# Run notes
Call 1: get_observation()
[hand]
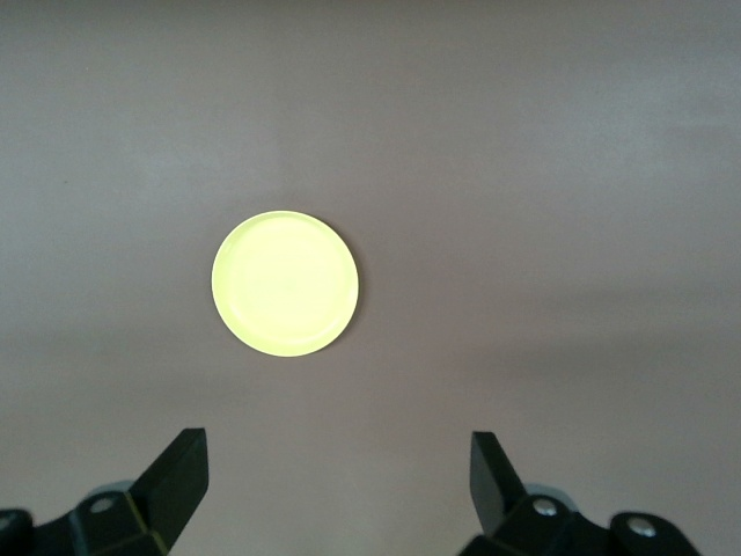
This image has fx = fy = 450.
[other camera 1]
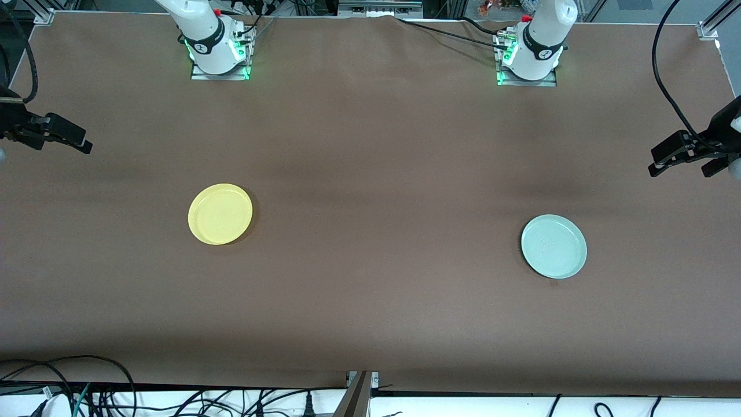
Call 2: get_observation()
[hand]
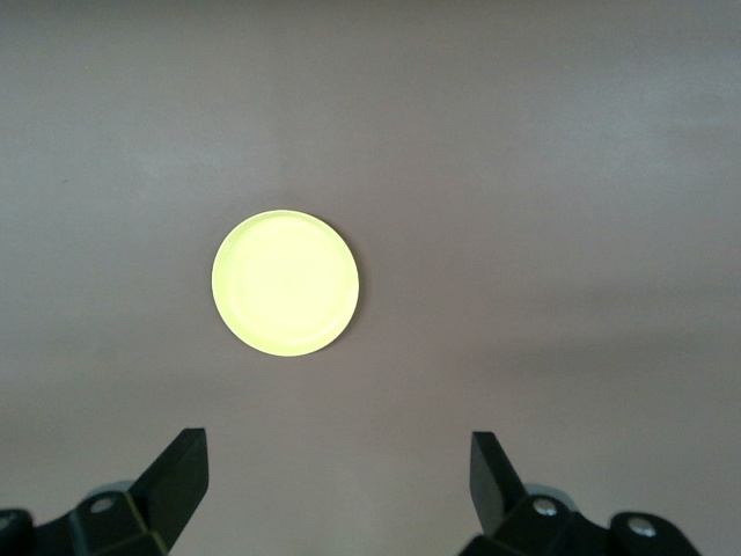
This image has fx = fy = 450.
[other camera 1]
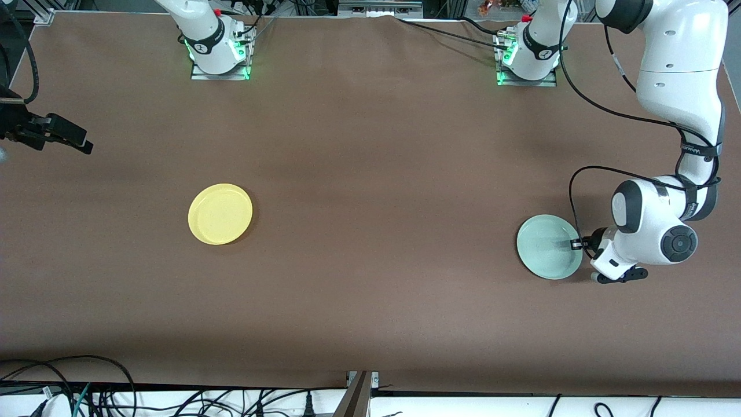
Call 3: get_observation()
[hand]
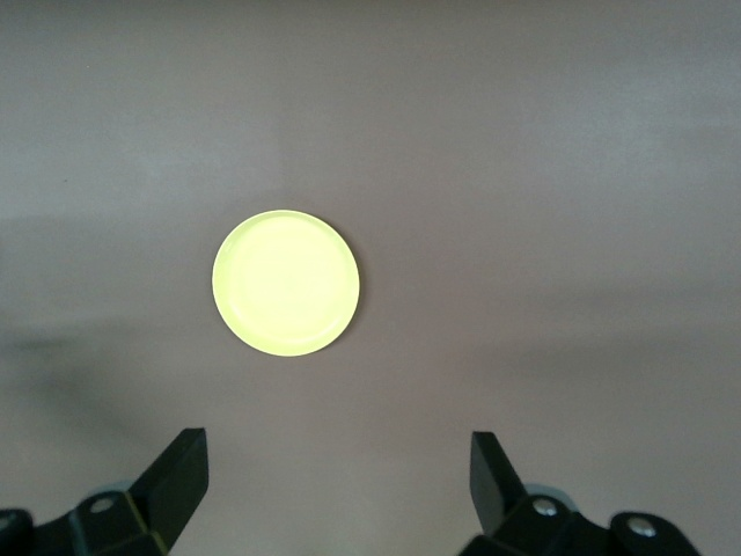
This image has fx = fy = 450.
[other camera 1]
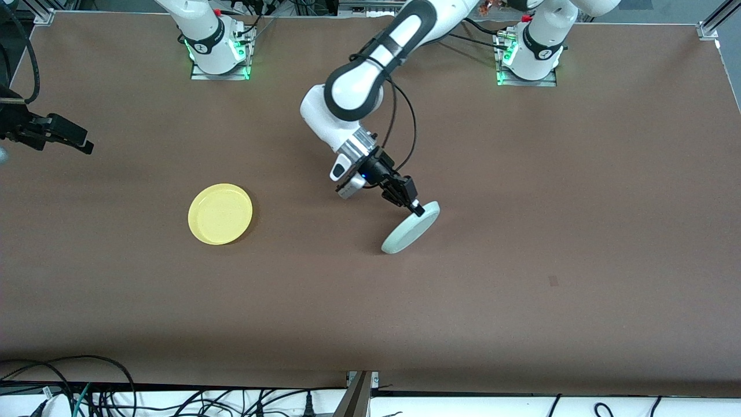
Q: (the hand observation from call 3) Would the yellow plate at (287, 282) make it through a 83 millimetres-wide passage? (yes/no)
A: No
